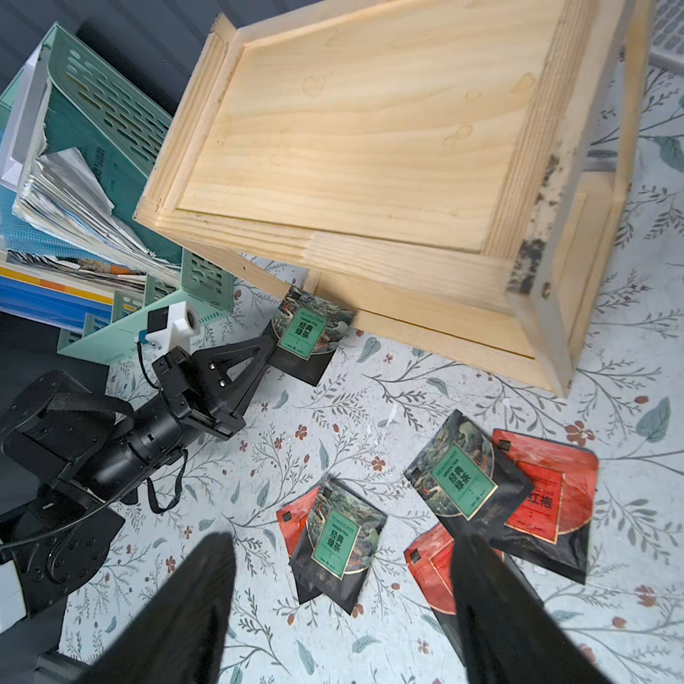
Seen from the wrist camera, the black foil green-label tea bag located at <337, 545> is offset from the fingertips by 0.011 metres left.
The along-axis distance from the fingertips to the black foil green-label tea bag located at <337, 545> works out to 0.195 metres.
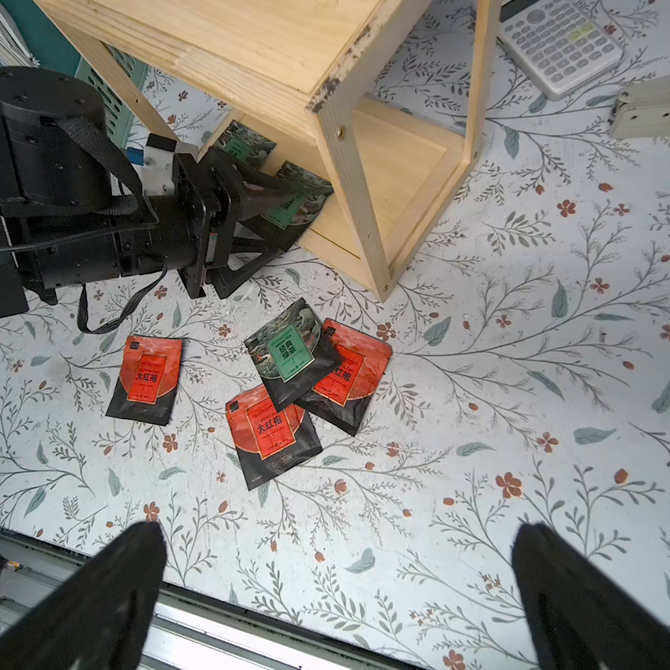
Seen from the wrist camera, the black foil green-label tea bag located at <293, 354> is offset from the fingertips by 0.054 metres left.
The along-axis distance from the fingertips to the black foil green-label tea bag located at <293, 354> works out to 0.273 metres.
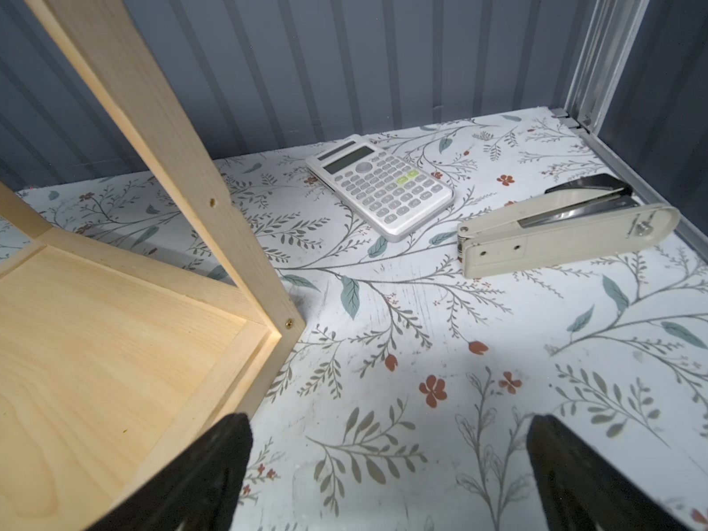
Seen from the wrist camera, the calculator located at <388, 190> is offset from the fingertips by 0.006 metres left.
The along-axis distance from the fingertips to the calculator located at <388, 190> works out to 0.235 metres.
